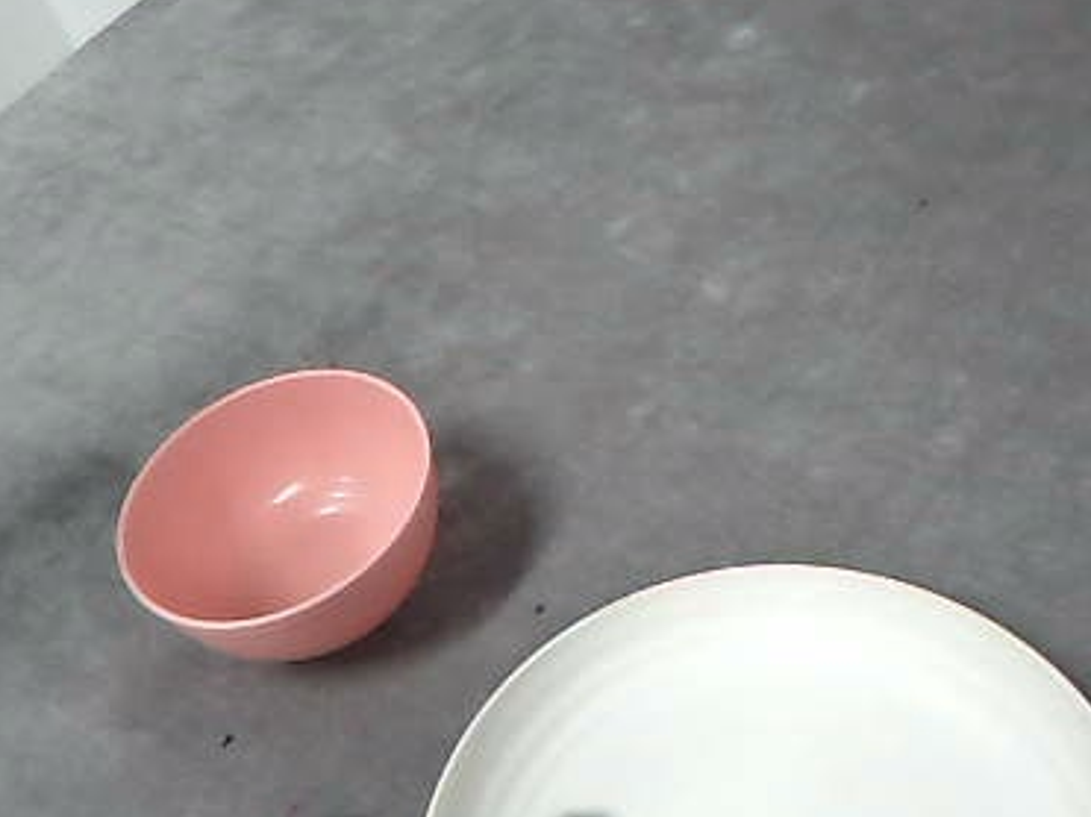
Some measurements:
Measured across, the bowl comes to 120 millimetres.
